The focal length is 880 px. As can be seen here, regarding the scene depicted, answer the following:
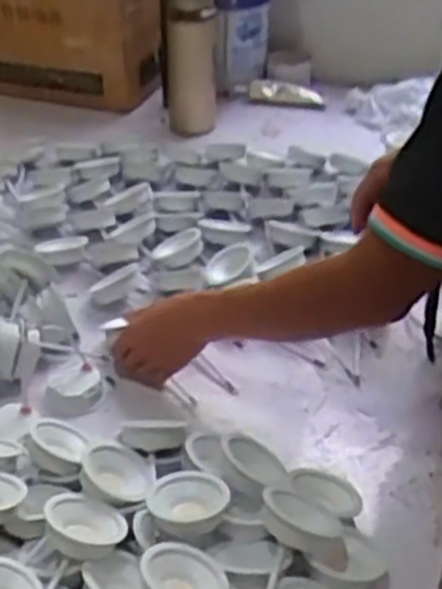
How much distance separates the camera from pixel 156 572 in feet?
2.27

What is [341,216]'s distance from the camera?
1212 mm

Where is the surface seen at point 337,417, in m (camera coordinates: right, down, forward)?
(0.122, 0.129, 0.929)

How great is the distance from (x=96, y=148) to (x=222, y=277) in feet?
1.35

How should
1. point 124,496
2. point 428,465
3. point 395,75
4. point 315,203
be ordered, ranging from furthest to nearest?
point 395,75 → point 315,203 → point 428,465 → point 124,496

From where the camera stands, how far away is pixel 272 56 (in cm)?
159.7

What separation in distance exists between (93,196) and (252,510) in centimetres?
63.6

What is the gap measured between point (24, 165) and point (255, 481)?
29.95 inches

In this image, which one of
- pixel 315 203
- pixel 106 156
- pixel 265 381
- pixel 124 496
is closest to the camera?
pixel 124 496

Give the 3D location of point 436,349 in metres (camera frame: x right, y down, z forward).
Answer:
(0.244, 0.064, 1.020)

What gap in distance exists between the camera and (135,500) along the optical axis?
77.3 centimetres

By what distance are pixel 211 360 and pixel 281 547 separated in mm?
294

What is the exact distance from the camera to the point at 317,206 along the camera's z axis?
124.7cm

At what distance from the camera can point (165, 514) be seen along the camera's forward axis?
0.75m

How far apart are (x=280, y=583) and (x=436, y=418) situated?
303 millimetres

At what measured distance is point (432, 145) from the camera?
69.7cm

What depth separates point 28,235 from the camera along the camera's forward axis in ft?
4.01

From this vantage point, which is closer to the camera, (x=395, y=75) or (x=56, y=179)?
(x=56, y=179)

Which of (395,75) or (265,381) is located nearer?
(265,381)

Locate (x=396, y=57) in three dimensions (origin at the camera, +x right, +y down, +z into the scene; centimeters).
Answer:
(31.3, -42.4, 163.7)

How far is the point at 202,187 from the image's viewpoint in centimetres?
131.8

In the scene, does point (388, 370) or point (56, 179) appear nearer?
point (388, 370)
